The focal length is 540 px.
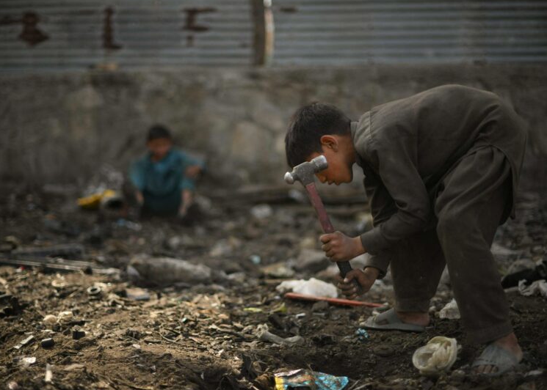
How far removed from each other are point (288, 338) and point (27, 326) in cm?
130

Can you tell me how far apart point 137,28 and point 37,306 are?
4050mm

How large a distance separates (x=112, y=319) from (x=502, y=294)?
1905 millimetres

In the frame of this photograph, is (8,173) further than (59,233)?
Yes

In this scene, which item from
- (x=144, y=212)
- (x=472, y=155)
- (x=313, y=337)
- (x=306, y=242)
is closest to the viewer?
(x=472, y=155)

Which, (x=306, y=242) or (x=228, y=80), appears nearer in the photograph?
(x=306, y=242)

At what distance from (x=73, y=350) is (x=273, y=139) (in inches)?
156

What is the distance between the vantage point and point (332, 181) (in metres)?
2.47

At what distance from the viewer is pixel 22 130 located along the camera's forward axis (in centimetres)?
620

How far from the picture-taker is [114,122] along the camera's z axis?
6146 millimetres

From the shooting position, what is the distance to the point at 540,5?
5648 mm

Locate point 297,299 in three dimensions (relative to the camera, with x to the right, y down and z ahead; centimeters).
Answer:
(14, 62, 322)

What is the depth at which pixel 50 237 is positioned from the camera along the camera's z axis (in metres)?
4.89

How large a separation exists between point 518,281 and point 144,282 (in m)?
2.31

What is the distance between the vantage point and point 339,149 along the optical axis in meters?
2.41

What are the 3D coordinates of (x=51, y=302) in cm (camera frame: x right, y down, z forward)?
(-127, 62, 310)

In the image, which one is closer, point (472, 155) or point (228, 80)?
point (472, 155)

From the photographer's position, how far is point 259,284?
3.68 m

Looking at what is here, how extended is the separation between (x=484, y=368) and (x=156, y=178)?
14.1 ft

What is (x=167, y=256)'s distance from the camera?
14.2 ft

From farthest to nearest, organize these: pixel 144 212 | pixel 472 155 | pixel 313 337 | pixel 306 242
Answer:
pixel 144 212 → pixel 306 242 → pixel 313 337 → pixel 472 155

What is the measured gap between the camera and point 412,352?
2425 millimetres

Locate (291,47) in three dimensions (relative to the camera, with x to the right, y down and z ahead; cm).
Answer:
(20, -163, 596)
